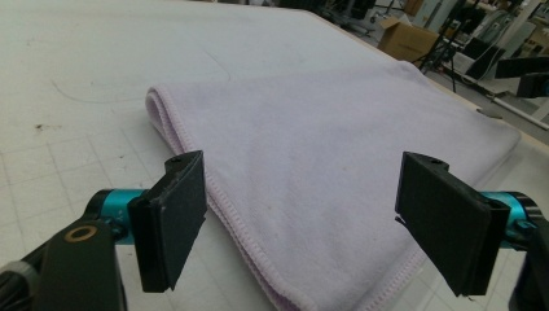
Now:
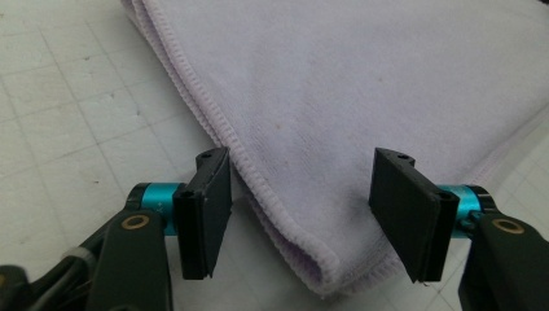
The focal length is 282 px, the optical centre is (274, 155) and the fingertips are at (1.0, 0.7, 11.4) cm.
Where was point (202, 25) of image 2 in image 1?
[210, 130]
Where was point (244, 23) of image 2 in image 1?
[241, 128]
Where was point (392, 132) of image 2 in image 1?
[356, 209]
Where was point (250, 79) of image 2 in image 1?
[247, 172]
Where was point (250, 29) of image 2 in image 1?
[246, 133]
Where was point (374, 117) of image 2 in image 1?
[343, 198]
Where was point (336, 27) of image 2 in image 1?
[309, 128]
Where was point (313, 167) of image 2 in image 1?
[297, 238]
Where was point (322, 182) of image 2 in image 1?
[304, 249]
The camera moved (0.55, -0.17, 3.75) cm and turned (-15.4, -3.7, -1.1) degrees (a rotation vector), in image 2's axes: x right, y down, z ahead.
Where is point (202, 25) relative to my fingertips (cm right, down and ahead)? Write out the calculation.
In image 1: (210, 130)
Lens distortion: small
Corrected for the turn = (210, 130) rotated by (15.4, 3.7, 1.1) degrees = (227, 49)
Parallax in x = 227 - 202 = 25 px
Pixels from centre = 227 - 274 = -47 px
Depth = (focal length * move right - pixels from centre * move ahead) / parallax = (282 * 0.55 - (-47) * 3.75) / 25 = (155.1 - (-176.25)) / 25 = 331.35 / 25 = 13.3 cm
Right of the camera = (x - centre x) * depth / focal length = (202 - 274) * 13.3 / 282 = -3.4 cm
Down from the camera = (y - centre y) * depth / focal length = (25 - 155) * 13.3 / 282 = -6.1 cm
From the fingertips = (right, down, depth) - fingertips = (-3.4, -6.1, 13.3) - (1.0, 0.7, 11.4) = (-4.4, -6.8, 1.9) cm
Between the fingers? no
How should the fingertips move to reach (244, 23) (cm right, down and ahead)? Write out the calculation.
In image 1: (241, 128)
Lens distortion: small
Corrected for the turn = (241, 128) rotated by (15.4, 3.7, 1.1) degrees = (259, 47)
Parallax in y = 47 - 23 = 24 px
Pixels from centre = 47 - 155 = -108 px
Depth = (focal length * move down - pixels from centre * move ahead) / parallax = (282 * (-0.17) - (-108) * 3.75) / 24 = (-47.94 - (-405)) / 24 = 357.06 / 24 = 14.9 cm
Right of the camera = (x - centre x) * depth / focal length = (244 - 274) * 14.9 / 282 = -1.6 cm
Down from the camera = (y - centre y) * depth / focal length = (23 - 155) * 14.9 / 282 = -7.0 cm
From the fingertips = (right, down, depth) - fingertips = (-1.6, -7.0, 14.9) - (1.0, 0.7, 11.4) = (-2.6, -7.7, 3.5) cm
Between the fingers? no
